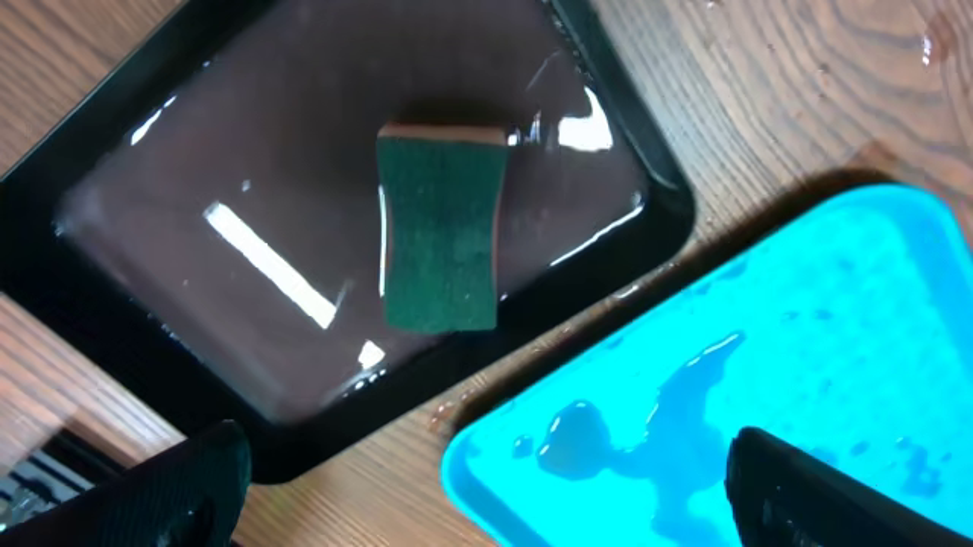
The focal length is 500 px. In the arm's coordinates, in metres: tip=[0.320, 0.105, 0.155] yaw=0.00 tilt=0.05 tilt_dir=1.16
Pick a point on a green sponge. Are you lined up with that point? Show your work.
Green sponge: pixel (441, 225)
Where the gripper would land: (481, 231)
Gap right in the picture ≈ -0.016 m
Gap up in the picture ≈ 0.003 m
Picture right, in the arm's axes = (cos(yaw), sin(yaw)) = (cos(0.00), sin(0.00)) = (1.000, 0.000)
Picture up, in the arm's axes = (-sin(yaw), cos(yaw)) = (0.000, 1.000)
Move = gap right · picture right + gap up · picture up = -0.016 · (1.000, 0.000) + 0.003 · (0.000, 1.000) = (-0.016, 0.003) m
New position = tip + move = (0.320, 0.105) + (-0.016, 0.003) = (0.304, 0.108) m
Length of the move = √((-0.016)² + 0.003²) = 0.016 m
Lined up (within 0.02 m)? 0.016 < 0.02, so yes
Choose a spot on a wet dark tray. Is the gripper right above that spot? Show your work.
Wet dark tray: pixel (184, 260)
Where the gripper would land: (481, 231)
Gap right in the picture ≈ -0.152 m
Gap up in the picture ≈ -0.028 m
Picture right, in the arm's axes = (cos(yaw), sin(yaw)) = (cos(0.00), sin(0.00)) = (1.000, 0.000)
Picture up, in the arm's axes = (-sin(yaw), cos(yaw)) = (0.000, 1.000)
Move = gap right · picture right + gap up · picture up = -0.152 · (1.000, 0.000) + (-0.028) · (0.000, 1.000) = (-0.152, -0.028) m
New position = tip + move = (0.320, 0.105) + (-0.152, -0.028) = (0.168, 0.077) m
Length of the move = √((-0.152)² + (-0.028)²) = 0.155 m
Lined up (within 0.02 m)? 0.155 ≥ 0.02, so no
